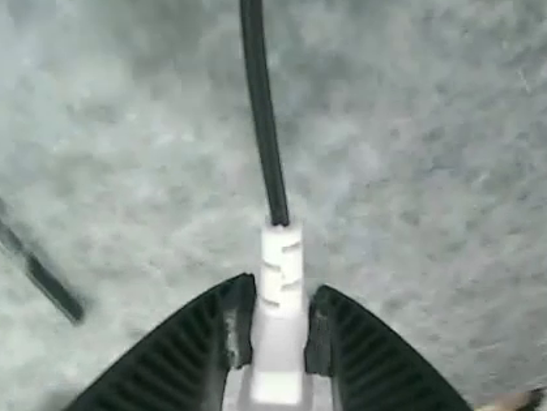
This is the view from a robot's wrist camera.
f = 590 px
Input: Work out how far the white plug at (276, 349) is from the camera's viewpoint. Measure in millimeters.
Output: Around 126 mm.
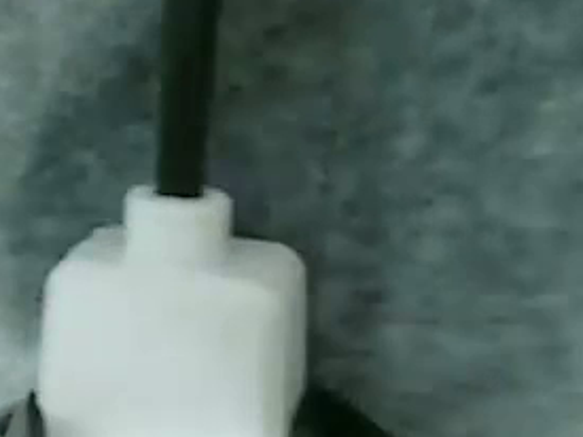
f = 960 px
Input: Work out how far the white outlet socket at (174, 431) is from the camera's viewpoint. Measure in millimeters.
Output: Around 114 mm.
